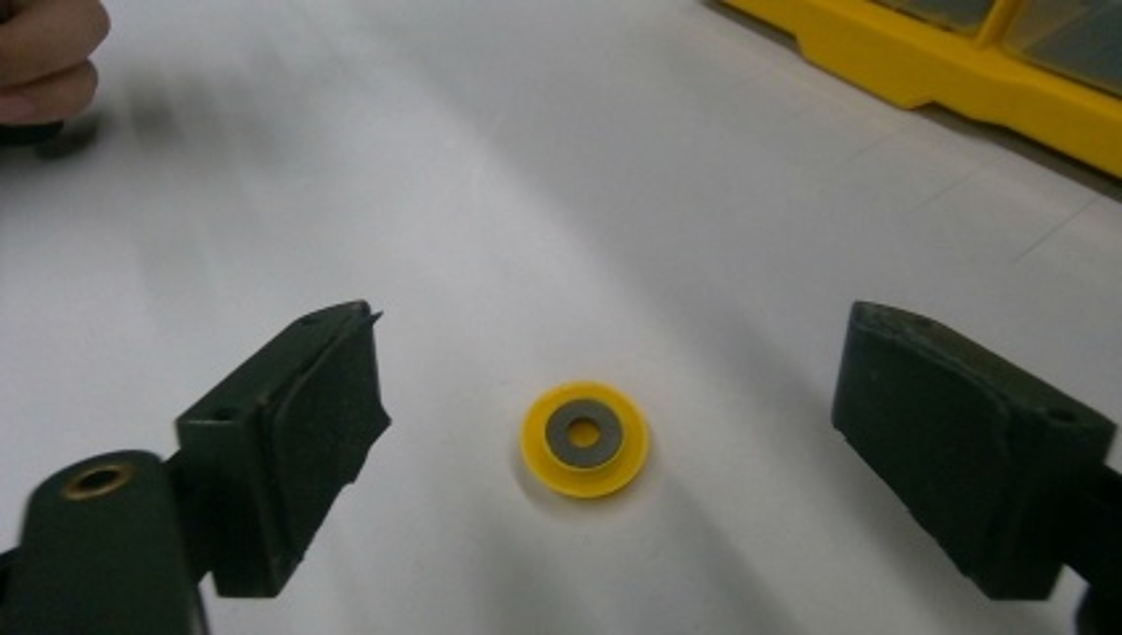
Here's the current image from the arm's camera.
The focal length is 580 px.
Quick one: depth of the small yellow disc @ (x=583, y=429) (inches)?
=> Approximately 5.5 inches.
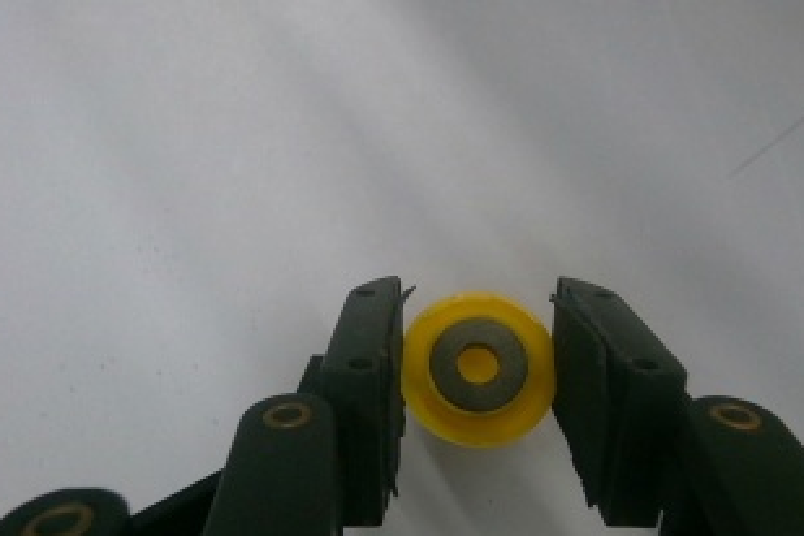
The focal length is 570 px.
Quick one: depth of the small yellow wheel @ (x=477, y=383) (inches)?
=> Approximately 3.5 inches.
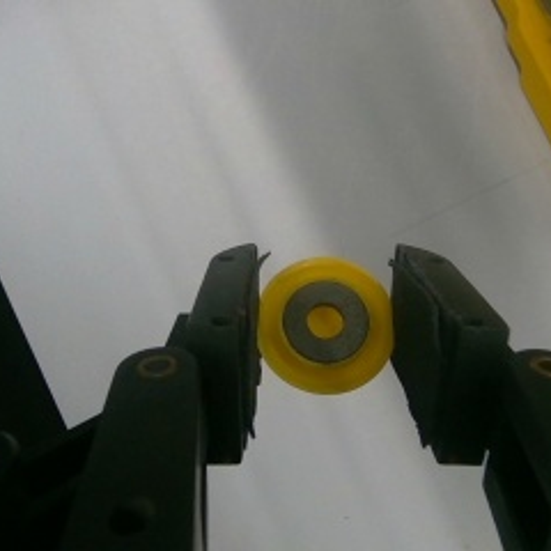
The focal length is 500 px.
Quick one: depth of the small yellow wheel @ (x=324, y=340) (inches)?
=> Approximately 3.4 inches.
